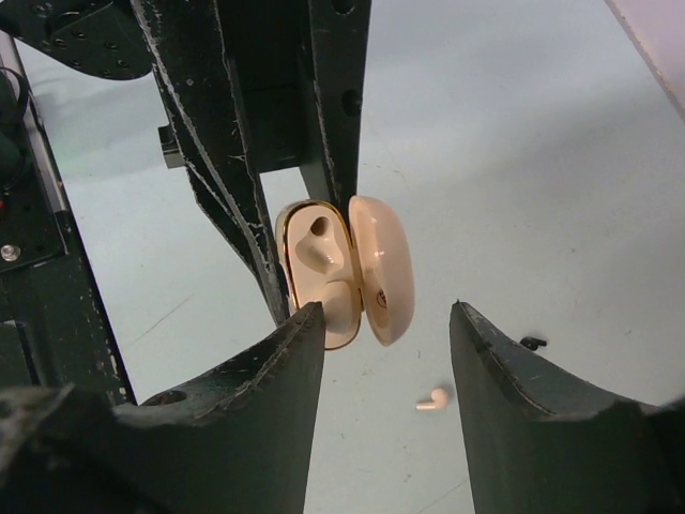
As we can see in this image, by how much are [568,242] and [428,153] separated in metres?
0.18

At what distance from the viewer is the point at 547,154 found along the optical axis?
520 mm

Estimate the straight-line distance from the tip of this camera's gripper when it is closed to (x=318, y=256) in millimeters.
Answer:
30

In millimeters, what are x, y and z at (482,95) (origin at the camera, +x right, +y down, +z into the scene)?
(167, -192, 534)

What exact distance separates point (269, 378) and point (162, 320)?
0.37m

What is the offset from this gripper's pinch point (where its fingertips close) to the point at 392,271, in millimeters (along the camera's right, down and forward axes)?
(2, -13, 0)

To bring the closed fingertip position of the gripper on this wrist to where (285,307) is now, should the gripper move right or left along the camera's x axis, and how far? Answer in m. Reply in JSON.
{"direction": "left", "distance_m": 0.036}

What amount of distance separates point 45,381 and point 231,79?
365 mm

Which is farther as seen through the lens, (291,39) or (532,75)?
(532,75)

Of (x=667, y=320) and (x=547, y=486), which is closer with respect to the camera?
(x=547, y=486)

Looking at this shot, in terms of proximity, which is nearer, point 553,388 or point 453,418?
point 553,388

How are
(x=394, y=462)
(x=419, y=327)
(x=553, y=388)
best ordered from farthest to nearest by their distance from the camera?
(x=419, y=327) > (x=394, y=462) > (x=553, y=388)

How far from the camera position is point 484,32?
563mm

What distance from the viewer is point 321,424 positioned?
16.24 inches

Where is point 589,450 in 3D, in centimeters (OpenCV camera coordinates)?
(2.6, 2.1, 4.6)

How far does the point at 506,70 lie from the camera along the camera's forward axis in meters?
0.55

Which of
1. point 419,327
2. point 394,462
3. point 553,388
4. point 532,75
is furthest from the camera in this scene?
point 532,75

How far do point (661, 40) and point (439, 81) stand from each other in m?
0.32

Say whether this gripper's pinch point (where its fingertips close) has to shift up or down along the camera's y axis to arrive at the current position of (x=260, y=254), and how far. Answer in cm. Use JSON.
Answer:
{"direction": "up", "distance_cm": 1.9}

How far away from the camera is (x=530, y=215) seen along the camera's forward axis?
0.49m

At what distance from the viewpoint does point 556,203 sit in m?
0.50

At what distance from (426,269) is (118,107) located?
348mm

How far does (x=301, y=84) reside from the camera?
17.5 centimetres

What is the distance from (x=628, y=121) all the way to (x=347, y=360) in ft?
1.52

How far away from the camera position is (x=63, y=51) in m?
0.24

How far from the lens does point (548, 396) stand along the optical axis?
72 mm

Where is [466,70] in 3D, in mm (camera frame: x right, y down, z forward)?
(150, -225, 542)
